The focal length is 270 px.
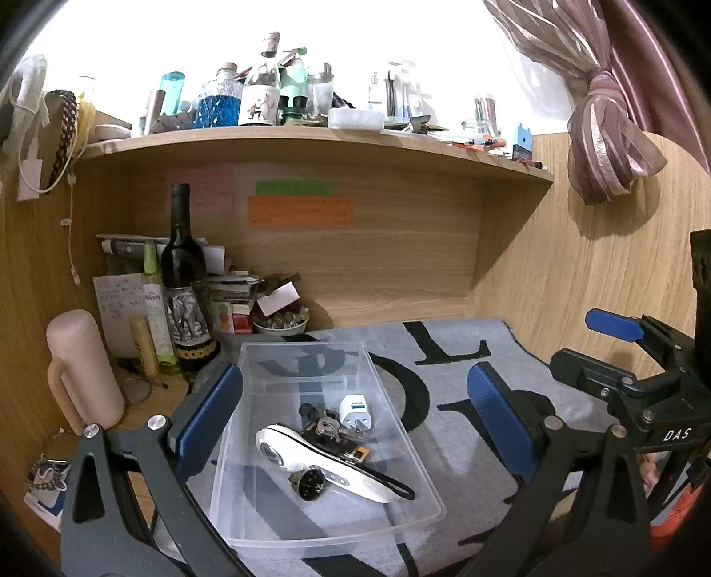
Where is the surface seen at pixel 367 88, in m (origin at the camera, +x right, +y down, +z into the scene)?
(0.022, -0.381, 0.421)

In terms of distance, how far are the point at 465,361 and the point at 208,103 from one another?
1.875 feet

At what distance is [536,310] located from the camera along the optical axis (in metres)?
0.447

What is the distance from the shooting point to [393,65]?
1.330 feet

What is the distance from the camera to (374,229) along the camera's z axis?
0.553 metres

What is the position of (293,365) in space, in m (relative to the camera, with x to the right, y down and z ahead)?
(-0.084, 0.106, 0.352)

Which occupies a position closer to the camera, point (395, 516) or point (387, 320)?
point (395, 516)

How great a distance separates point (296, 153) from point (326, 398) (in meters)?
0.363

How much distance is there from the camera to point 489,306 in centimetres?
59.0

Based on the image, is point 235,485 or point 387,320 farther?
point 387,320

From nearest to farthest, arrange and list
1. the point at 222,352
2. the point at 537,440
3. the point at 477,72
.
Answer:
the point at 537,440 < the point at 222,352 < the point at 477,72

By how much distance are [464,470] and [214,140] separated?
0.470 metres

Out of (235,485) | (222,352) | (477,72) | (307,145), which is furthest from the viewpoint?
(477,72)

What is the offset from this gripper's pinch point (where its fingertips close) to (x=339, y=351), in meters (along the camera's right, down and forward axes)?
(-0.022, 0.051, 0.227)

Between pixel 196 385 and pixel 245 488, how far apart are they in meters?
0.174

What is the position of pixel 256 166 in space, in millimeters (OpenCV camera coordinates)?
(-187, -227, 453)

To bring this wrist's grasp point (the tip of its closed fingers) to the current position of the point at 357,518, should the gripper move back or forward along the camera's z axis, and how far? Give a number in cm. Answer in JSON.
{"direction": "forward", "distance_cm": 5.2}

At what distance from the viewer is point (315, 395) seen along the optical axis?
1.159 ft

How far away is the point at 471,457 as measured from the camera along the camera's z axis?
250 mm

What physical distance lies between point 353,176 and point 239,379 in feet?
1.575

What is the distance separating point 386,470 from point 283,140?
388mm

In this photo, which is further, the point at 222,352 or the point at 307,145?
the point at 222,352

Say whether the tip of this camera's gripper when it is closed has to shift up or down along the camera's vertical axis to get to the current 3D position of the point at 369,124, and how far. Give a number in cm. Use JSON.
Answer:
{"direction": "up", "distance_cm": 21.5}

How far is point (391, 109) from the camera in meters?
0.439

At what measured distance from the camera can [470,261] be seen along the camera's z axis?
0.633 m

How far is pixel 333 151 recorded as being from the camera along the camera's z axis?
35.6cm

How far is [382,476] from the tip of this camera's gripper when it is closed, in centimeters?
15.7
